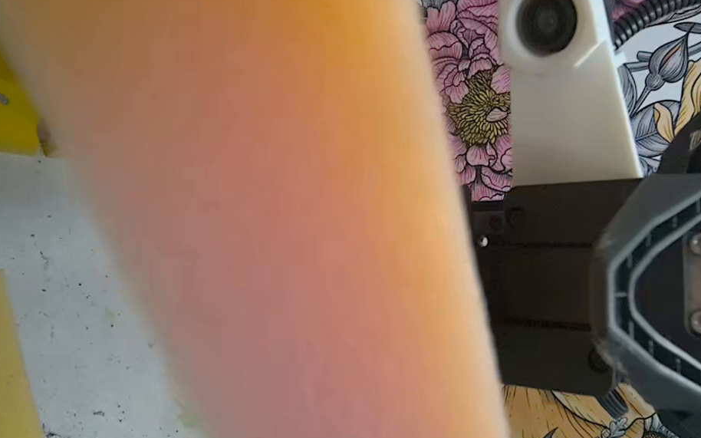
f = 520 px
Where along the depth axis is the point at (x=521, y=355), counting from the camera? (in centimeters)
Approximately 18 centimeters.
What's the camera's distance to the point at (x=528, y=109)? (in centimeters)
I'd say 19 centimeters.
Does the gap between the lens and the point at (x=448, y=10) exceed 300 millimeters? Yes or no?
yes
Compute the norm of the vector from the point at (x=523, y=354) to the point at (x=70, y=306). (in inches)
approx 13 inches
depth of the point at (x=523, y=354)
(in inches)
Somewhere near 7 inches.
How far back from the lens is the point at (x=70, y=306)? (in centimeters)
Its depth is about 40 centimeters.
